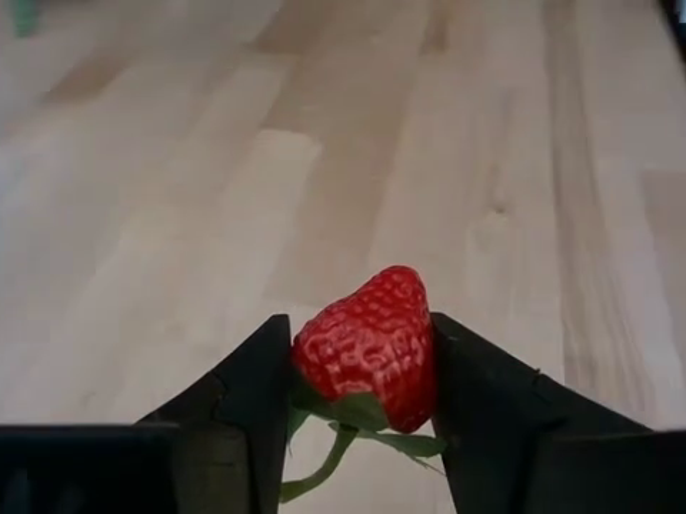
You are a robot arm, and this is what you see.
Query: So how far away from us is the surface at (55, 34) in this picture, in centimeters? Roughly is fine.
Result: Around 41 centimeters
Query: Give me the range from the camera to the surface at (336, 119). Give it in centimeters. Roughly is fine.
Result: Around 32 centimeters
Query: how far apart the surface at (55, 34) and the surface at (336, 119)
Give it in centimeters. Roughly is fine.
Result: Around 30 centimeters
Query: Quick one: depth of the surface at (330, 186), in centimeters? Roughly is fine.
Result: Around 27 centimeters
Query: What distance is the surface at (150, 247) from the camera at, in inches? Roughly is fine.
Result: Around 10 inches
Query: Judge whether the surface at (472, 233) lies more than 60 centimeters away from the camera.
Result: No
